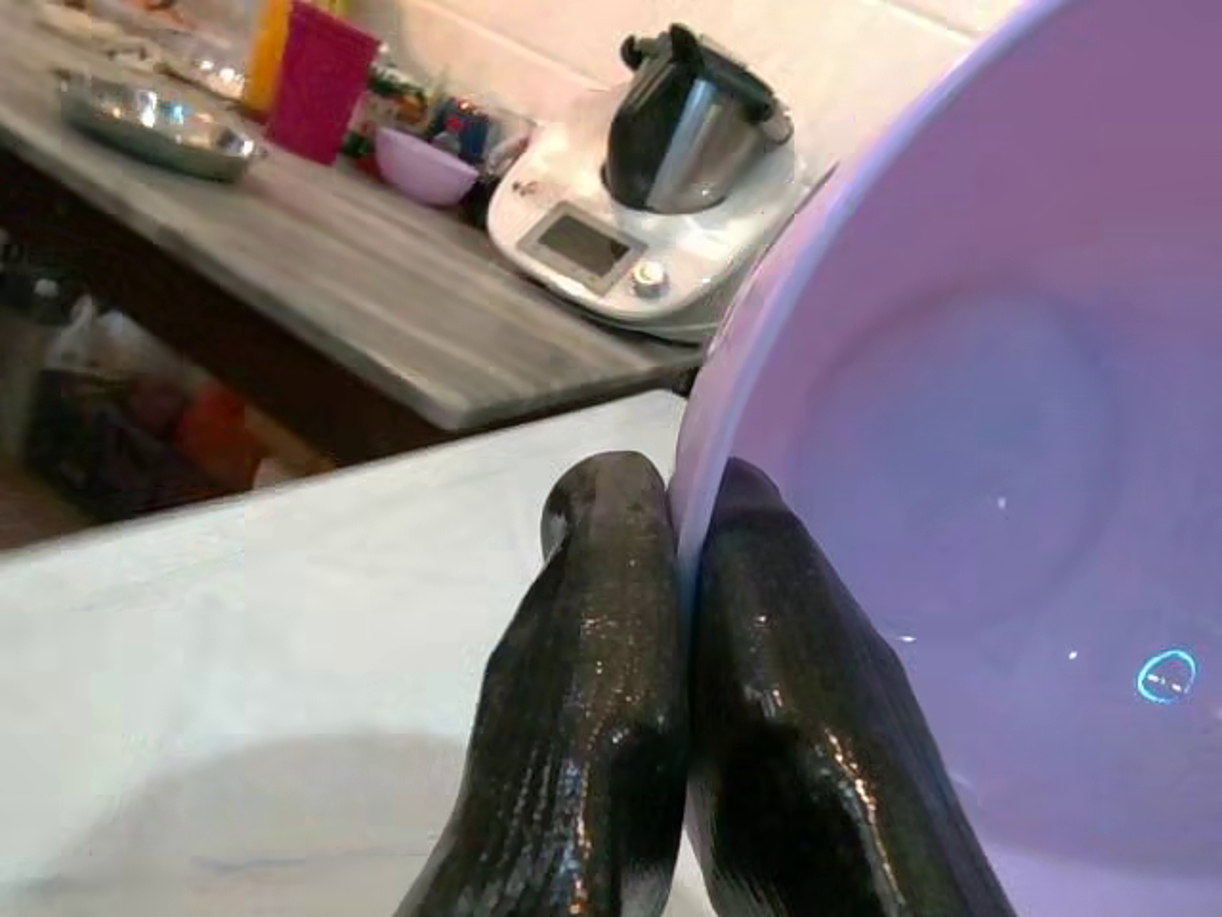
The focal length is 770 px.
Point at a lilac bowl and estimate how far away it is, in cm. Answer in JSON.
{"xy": [422, 170], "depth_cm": 100.6}
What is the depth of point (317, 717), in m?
0.199
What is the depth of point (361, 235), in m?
0.727
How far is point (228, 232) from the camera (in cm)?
55.2
